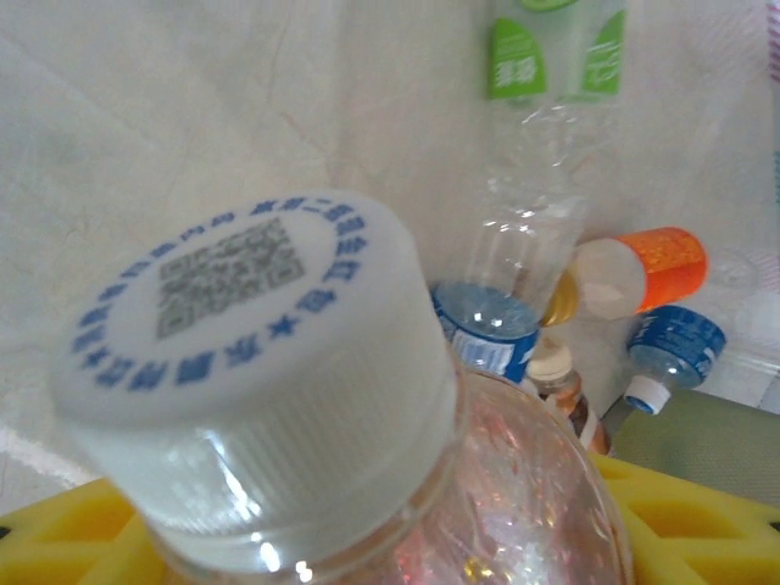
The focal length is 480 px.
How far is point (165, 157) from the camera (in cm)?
18.6
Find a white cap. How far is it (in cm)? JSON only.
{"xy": [256, 380], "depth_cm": 4.6}
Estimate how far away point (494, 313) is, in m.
0.25
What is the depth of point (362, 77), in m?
0.23
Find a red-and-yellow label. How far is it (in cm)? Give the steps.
Position in the image: (673, 256)
Edges: (655, 229), (676, 299)
Apparent span = sqrt((676 - 655)**2 + (299 - 229)**2) = 73 px
Real span ~ 5.3 cm
Depth = focal length * real span / apparent span = 480 * 5.3 / 73 = 34.8 cm
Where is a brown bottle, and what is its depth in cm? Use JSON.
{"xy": [551, 368], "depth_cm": 32.7}
